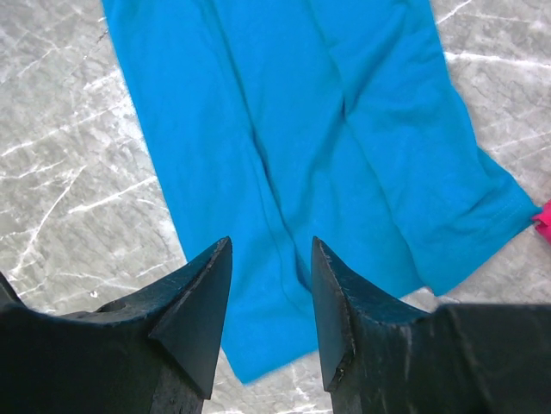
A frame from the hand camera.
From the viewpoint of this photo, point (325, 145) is 10.7 inches away.
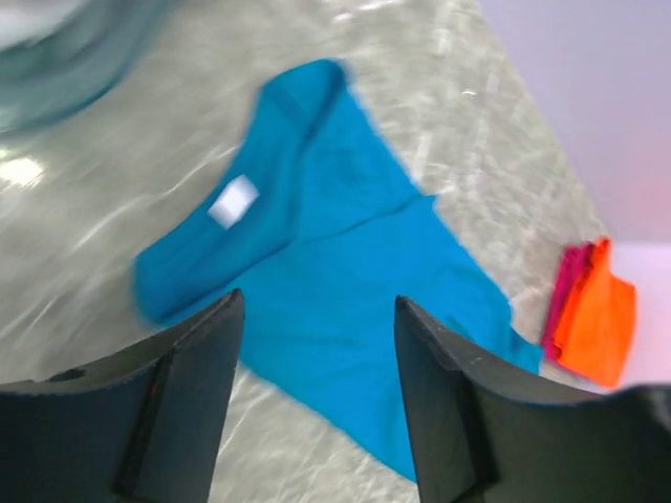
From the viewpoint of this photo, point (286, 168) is 11.9 inches away.
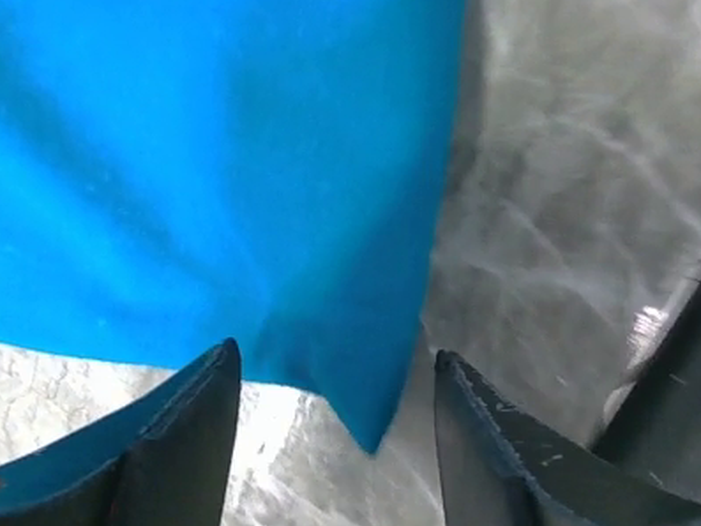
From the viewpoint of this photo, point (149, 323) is 6.9 inches away.
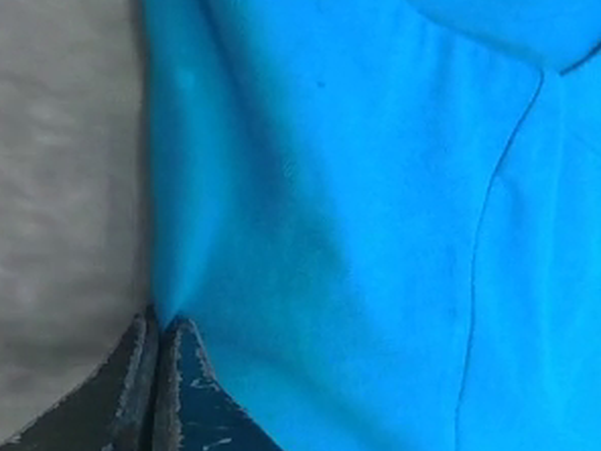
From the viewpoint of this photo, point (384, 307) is 7.2 inches away.
